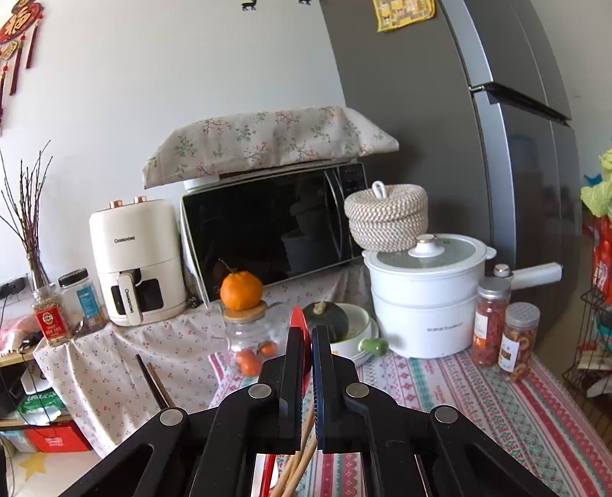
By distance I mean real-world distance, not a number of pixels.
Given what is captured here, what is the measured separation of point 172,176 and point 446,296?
526mm

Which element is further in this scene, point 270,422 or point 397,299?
point 397,299

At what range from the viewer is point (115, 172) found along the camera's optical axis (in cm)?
72.6

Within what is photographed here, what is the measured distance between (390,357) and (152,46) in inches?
46.46

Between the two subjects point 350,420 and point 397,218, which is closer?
point 350,420

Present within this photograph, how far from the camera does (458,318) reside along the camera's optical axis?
1.366 feet

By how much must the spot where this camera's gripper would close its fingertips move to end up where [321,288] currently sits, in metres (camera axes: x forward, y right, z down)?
(0.617, 0.035, 0.045)

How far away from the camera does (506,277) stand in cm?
45.8

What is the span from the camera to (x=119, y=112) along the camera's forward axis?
691mm

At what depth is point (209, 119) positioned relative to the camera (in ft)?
1.731

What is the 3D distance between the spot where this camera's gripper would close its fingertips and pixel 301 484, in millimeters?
284

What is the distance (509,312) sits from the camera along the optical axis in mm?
338

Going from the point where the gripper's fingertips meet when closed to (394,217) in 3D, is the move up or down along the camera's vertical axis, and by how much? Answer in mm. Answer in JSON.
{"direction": "up", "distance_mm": 105}

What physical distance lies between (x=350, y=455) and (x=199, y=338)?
47.1cm

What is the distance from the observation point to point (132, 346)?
1.878ft

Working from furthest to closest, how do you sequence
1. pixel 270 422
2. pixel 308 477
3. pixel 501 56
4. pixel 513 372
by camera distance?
pixel 501 56 > pixel 513 372 > pixel 308 477 > pixel 270 422

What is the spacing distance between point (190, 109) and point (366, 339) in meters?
0.856

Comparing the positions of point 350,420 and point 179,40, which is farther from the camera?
point 179,40

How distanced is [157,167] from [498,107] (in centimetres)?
72.0

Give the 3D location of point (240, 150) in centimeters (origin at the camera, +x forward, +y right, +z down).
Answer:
(55.1, -14.1, -22.2)

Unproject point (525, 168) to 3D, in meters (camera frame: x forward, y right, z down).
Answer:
(0.516, 0.530, -0.217)

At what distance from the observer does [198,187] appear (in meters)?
0.553

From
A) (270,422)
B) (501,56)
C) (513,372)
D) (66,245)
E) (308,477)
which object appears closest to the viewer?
(270,422)

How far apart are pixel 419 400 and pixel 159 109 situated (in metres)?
1.033

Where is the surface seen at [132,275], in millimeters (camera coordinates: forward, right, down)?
(562, -402, 42)

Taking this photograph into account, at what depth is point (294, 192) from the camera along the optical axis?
64.4cm

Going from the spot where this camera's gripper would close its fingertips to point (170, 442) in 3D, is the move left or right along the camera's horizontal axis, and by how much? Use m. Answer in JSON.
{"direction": "left", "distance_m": 0.035}
